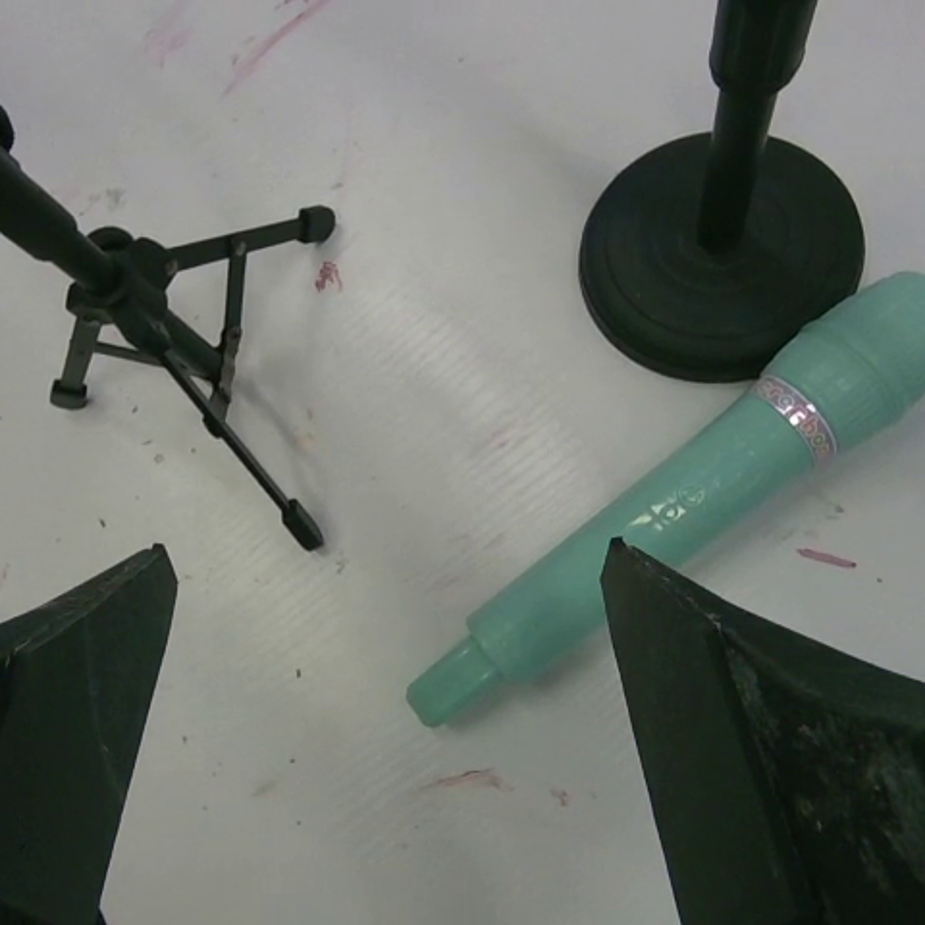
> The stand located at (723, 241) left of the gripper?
No
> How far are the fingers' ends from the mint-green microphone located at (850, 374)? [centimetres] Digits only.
18.8
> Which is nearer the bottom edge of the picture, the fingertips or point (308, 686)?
Point (308, 686)
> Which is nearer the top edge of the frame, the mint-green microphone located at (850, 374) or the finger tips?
The mint-green microphone located at (850, 374)
